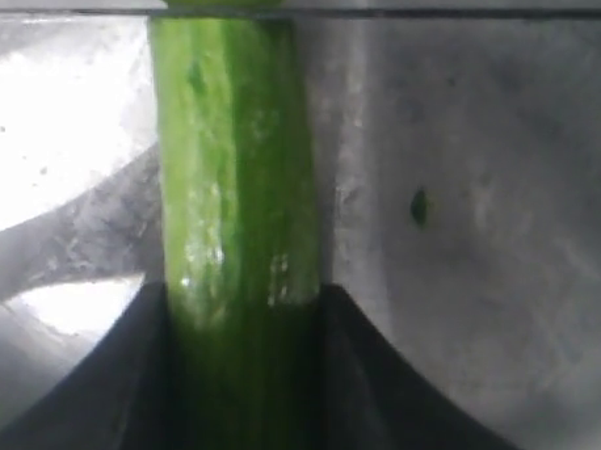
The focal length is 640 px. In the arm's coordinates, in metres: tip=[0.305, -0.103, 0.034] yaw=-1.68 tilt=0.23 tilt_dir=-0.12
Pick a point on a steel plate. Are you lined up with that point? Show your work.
Steel plate: at (500, 268)
Where the gripper would land: (243, 331)
Error right in the image ≈ 0.052 m
Error up in the image ≈ 0.009 m
Image right, in the arm's axes = (cos(yaw), sin(yaw)) = (cos(-1.68), sin(-1.68)) = (-0.109, -0.994)
Image up, in the arm's axes = (-sin(yaw), cos(yaw)) = (0.994, -0.109)
Move = error right × image right + error up × image up = 0.052 × (-0.109, -0.994) + 0.009 × (0.994, -0.109) = (0.003, -0.053) m
Target = tip + move = (0.305, -0.103) + (0.003, -0.053) = (0.308, -0.156) m
Distance to move = √(0.003² + (-0.053)²) = 0.053 m
Lined up (within 0.02 m)? 0.053 ≥ 0.02, so no
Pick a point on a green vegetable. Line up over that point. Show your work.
Green vegetable: at (236, 201)
Where the gripper would land: (243, 331)
Error right in the image ≈ -0.001 m
Error up in the image ≈ 0.028 m
Image right, in the arm's axes = (cos(yaw), sin(yaw)) = (cos(-1.68), sin(-1.68)) = (-0.109, -0.994)
Image up, in the arm's axes = (-sin(yaw), cos(yaw)) = (0.994, -0.109)
Move = error right × image right + error up × image up = -0.001 × (-0.109, -0.994) + 0.028 × (0.994, -0.109) = (0.028, -0.002) m
Target = tip + move = (0.305, -0.103) + (0.028, -0.002) = (0.333, -0.105) m
Distance to move = √(0.028² + (-0.002)²) = 0.028 m
Lined up before moving (within 0.02 m)? 0.028 ≥ 0.02, so no
